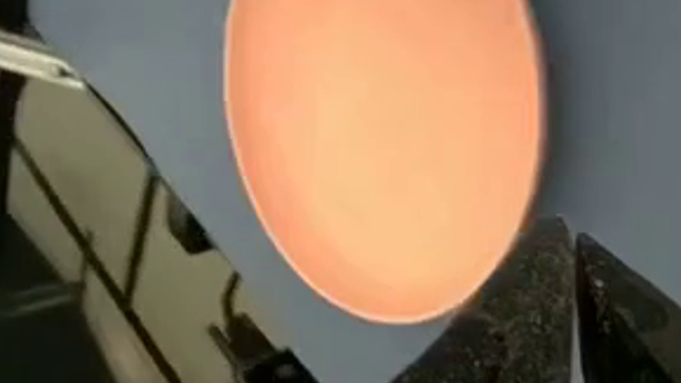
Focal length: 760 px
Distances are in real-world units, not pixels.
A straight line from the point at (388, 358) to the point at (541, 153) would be 15.0 centimeters long.
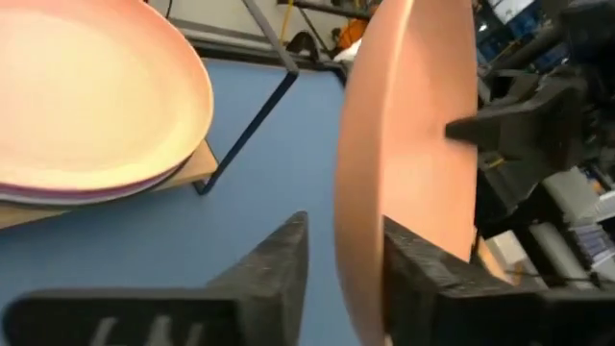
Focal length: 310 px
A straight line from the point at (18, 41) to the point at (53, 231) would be 13.7 centimeters long.
